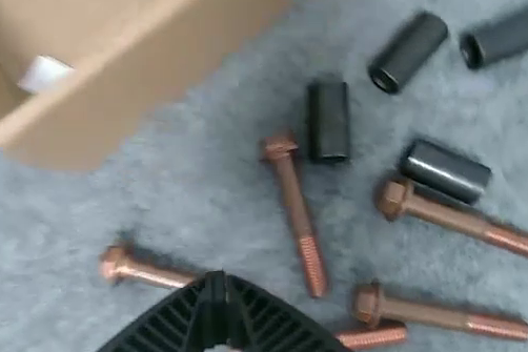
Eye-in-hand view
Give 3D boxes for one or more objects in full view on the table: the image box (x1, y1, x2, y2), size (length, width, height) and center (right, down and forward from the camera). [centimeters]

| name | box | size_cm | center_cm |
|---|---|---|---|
| copper bolt | [263, 133, 328, 297] | [7.2, 1.3, 1.6] | [1.6, 1.8, 20.9] |
| black cylindrical sleeve | [368, 12, 448, 94] | [3.7, 1.8, 1.7] | [6.3, -5.3, 21.8] |

